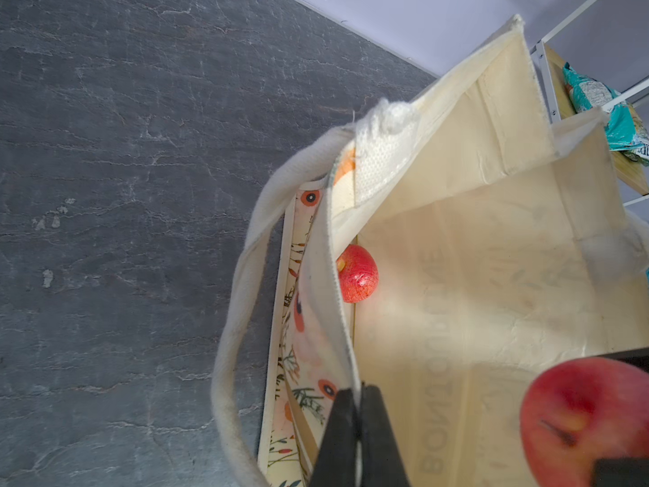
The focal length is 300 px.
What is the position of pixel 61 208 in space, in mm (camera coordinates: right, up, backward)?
(-238, 30, -297)

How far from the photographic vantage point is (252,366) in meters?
0.319

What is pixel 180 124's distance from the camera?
0.365m

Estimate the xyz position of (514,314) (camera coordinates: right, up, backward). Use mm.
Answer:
(175, -61, -265)

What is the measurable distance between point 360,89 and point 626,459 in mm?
522

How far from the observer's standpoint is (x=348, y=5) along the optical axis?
53.8cm

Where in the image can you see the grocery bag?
(498, 259)

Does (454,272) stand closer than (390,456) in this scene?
No

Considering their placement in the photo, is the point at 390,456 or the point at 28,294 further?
the point at 28,294

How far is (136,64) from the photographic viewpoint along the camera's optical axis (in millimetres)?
364

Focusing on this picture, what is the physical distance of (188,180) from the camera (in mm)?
349

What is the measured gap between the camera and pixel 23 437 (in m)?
0.247

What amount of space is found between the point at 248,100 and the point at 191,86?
2.66 inches

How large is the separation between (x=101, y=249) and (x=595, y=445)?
0.370 m

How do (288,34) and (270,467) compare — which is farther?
(288,34)

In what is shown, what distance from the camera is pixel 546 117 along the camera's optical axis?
0.154 metres

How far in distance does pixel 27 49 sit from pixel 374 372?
18.75 inches

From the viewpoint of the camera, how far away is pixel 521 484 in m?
0.218
